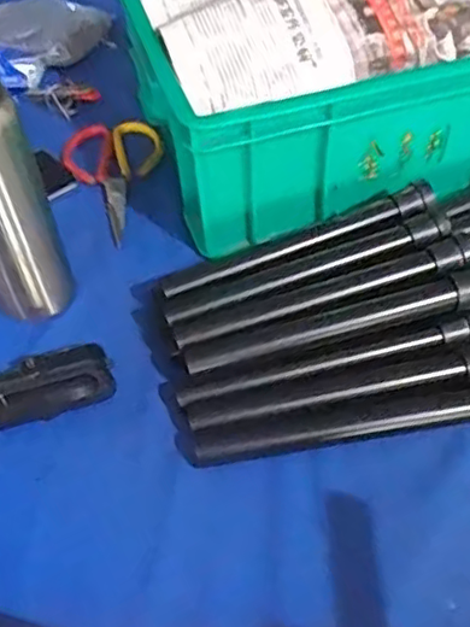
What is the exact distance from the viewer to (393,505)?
1.550 feet

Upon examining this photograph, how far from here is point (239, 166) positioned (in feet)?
1.903

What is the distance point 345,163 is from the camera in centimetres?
60.9

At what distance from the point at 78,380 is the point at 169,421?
0.088 m

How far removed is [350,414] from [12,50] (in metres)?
0.586

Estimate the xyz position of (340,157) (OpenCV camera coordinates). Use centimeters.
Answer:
(8.9, -12.9, 60.2)

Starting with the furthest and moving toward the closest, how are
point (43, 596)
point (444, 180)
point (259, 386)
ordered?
point (444, 180) > point (259, 386) > point (43, 596)

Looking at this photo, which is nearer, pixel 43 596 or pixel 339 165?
pixel 43 596

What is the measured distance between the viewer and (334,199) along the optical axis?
636 millimetres

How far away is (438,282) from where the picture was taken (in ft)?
1.770

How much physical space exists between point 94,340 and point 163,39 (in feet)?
0.854

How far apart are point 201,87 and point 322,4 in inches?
5.30

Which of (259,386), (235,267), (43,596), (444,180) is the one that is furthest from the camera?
(444,180)

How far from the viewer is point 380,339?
0.534 m

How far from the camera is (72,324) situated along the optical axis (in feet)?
1.936

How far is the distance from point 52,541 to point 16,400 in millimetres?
127

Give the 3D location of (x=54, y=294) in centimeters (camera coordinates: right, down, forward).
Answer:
(-15.4, -1.3, 59.3)

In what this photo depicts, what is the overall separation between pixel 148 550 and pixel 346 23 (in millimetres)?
459

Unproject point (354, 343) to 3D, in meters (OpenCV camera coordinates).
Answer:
(0.092, 0.025, 0.530)

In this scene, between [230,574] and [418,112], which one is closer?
[230,574]

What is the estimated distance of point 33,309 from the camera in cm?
59.1

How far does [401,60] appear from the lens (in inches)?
24.20
